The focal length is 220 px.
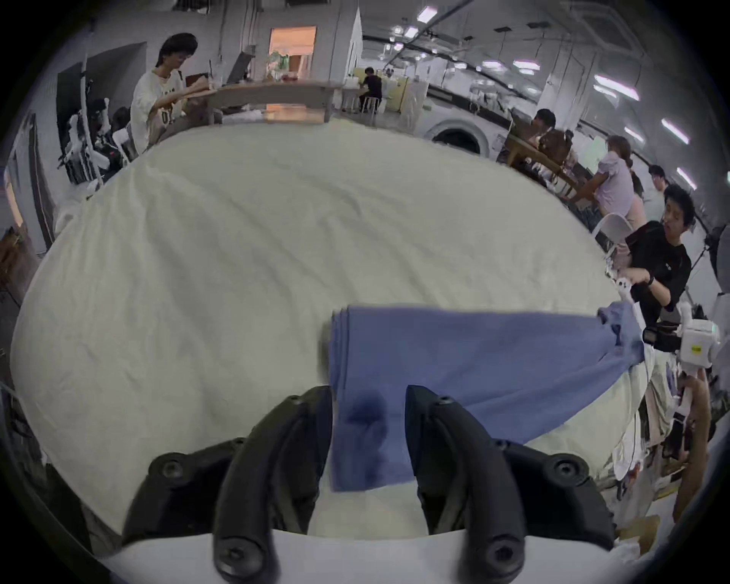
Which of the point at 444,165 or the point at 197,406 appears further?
the point at 444,165

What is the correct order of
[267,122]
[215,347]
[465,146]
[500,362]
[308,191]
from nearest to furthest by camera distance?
[215,347]
[500,362]
[308,191]
[267,122]
[465,146]

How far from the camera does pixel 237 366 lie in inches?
5.47

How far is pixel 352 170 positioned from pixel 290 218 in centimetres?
19.4

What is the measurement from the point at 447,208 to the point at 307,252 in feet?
0.83

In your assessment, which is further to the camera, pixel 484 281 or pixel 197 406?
pixel 484 281

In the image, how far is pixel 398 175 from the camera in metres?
0.38

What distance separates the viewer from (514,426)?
5.26 inches

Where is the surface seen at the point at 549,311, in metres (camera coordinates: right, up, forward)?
(0.262, -0.027, 0.234)

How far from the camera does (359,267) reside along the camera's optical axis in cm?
21.4

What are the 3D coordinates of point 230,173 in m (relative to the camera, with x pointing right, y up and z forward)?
(-0.238, 0.210, 0.297)

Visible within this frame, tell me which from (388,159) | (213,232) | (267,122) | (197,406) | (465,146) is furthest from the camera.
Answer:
(465,146)

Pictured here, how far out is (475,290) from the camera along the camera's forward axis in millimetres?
226

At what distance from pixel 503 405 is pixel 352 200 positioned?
0.984ft

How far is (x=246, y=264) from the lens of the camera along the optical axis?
7.56 inches

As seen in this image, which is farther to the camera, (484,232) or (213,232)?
(484,232)

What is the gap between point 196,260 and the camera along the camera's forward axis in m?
0.18

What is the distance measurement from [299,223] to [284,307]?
4.50 inches

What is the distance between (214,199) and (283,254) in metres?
0.17

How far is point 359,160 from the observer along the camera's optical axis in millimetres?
404

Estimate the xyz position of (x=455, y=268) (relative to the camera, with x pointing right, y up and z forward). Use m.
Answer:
(0.106, 0.028, 0.241)

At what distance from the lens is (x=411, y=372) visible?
0.15 m

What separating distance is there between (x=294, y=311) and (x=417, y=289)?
0.12 m
